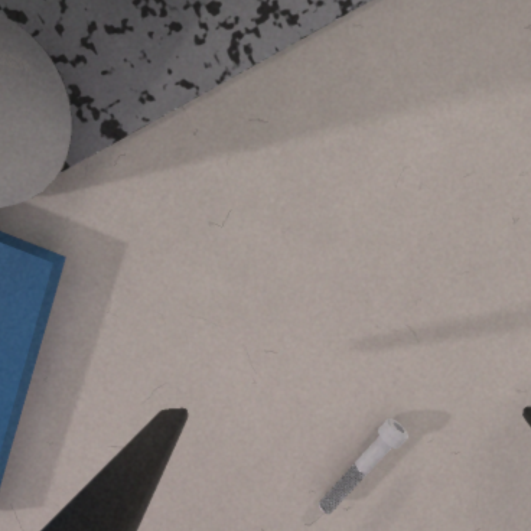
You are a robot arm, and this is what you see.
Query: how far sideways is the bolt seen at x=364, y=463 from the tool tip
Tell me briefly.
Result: It's 0.6 cm right.
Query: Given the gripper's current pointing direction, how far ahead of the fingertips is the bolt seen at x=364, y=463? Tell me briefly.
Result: Still 2.1 cm.
